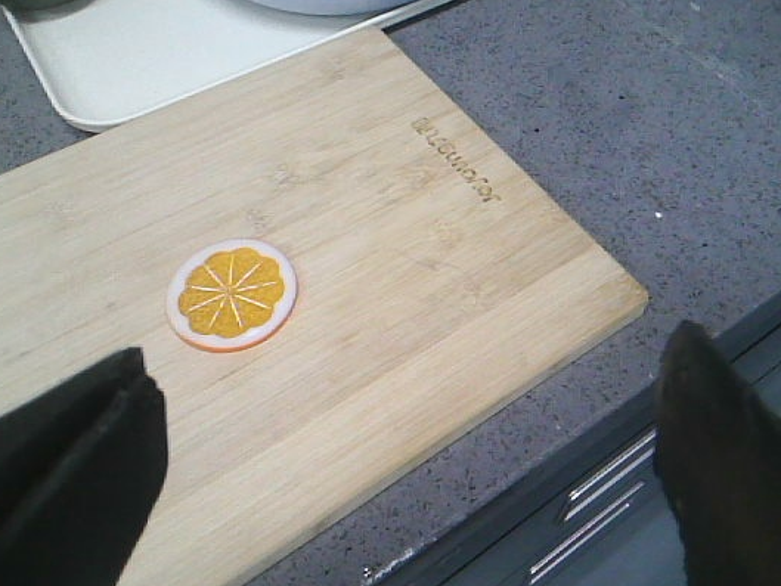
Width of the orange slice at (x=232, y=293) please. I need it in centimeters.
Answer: approximately 5.7 cm
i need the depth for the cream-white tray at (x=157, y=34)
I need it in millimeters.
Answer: approximately 456 mm
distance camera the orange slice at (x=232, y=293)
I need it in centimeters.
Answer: approximately 32.6 cm
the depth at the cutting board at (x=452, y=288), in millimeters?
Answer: approximately 333 mm
